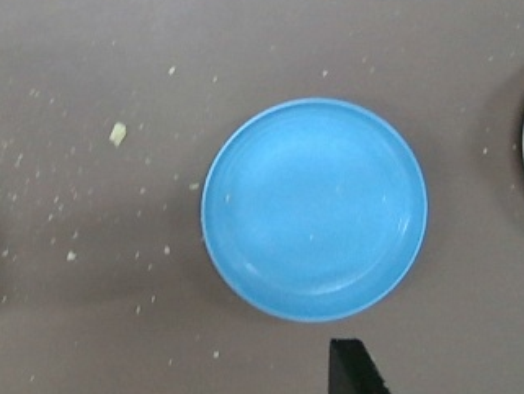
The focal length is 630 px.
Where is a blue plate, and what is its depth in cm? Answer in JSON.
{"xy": [315, 188], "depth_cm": 57.1}
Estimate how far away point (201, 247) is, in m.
0.58
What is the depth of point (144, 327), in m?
0.59
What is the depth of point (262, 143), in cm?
56.5
